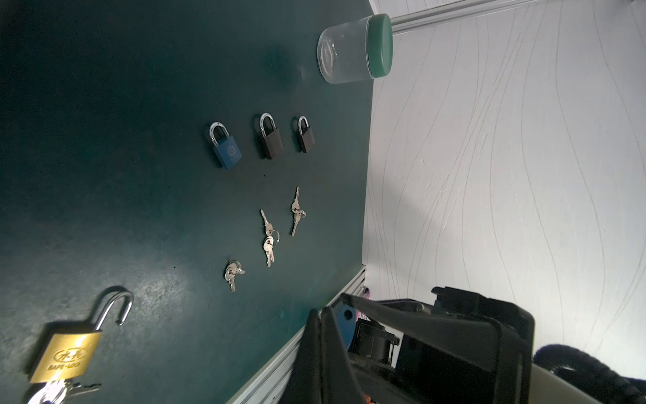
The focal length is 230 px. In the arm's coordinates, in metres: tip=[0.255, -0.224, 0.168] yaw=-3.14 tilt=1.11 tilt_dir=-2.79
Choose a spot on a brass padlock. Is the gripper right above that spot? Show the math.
Brass padlock: pixel (68, 352)
Spot straight below the gripper: (123, 251)
Offset right in the picture ~ -0.037 m
Offset up in the picture ~ -0.047 m
Picture right, in the arm's axes = (cos(yaw), sin(yaw)) = (cos(-3.14), sin(-3.14)) = (-1.000, -0.002)
Picture up, in the arm's axes = (-sin(yaw), cos(yaw)) = (0.002, -1.000)
Move = offset right * picture right + offset up * picture up = -0.037 * (-1.000, -0.002) + (-0.047) * (0.002, -1.000) = (0.037, 0.047) m
Target = tip + move = (0.255, -0.224) + (0.037, 0.047) = (0.292, -0.177) m
Distance to move = sqrt(0.037**2 + 0.047**2) = 0.060 m
Lined up (within 0.02 m)? 0.060 >= 0.02, so no
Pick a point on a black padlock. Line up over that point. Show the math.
Black padlock: pixel (306, 136)
Spot straight below the gripper: (123, 251)
Offset right in the picture ~ 0.241 m
Offset up in the picture ~ 0.094 m
Picture right, in the arm's axes = (cos(yaw), sin(yaw)) = (cos(-3.14), sin(-3.14)) = (-1.000, -0.002)
Picture up, in the arm's axes = (-sin(yaw), cos(yaw)) = (0.002, -1.000)
Move = offset right * picture right + offset up * picture up = 0.241 * (-1.000, -0.002) + 0.094 * (0.002, -1.000) = (-0.241, -0.094) m
Target = tip + move = (0.255, -0.224) + (-0.241, -0.094) = (0.014, -0.318) m
Distance to move = sqrt((-0.241)**2 + (-0.094)**2) = 0.259 m
Lined up before the move (within 0.02 m)? 0.259 >= 0.02, so no
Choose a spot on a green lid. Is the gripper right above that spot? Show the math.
Green lid: pixel (380, 28)
Spot straight below the gripper: (123, 251)
Offset right in the picture ~ 0.285 m
Offset up in the picture ~ 0.237 m
Picture right, in the arm's axes = (cos(yaw), sin(yaw)) = (cos(-3.14), sin(-3.14)) = (-1.000, -0.002)
Picture up, in the arm's axes = (-sin(yaw), cos(yaw)) = (0.002, -1.000)
Move = offset right * picture right + offset up * picture up = 0.285 * (-1.000, -0.002) + 0.237 * (0.002, -1.000) = (-0.285, -0.238) m
Target = tip + move = (0.255, -0.224) + (-0.285, -0.238) = (-0.030, -0.462) m
Distance to move = sqrt((-0.285)**2 + (-0.238)**2) = 0.371 m
Lined up (within 0.02 m)? 0.371 >= 0.02, so no
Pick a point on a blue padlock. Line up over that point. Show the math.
Blue padlock: pixel (227, 152)
Spot straight below the gripper: (123, 251)
Offset right in the picture ~ 0.089 m
Offset up in the picture ~ 0.069 m
Picture right, in the arm's axes = (cos(yaw), sin(yaw)) = (cos(-3.14), sin(-3.14)) = (-1.000, -0.002)
Picture up, in the arm's axes = (-sin(yaw), cos(yaw)) = (0.002, -1.000)
Move = offset right * picture right + offset up * picture up = 0.089 * (-1.000, -0.002) + 0.069 * (0.002, -1.000) = (-0.089, -0.069) m
Target = tip + move = (0.255, -0.224) + (-0.089, -0.069) = (0.166, -0.293) m
Distance to move = sqrt((-0.089)**2 + (-0.069)**2) = 0.113 m
Lined up before the move (within 0.02 m)? 0.113 >= 0.02, so no
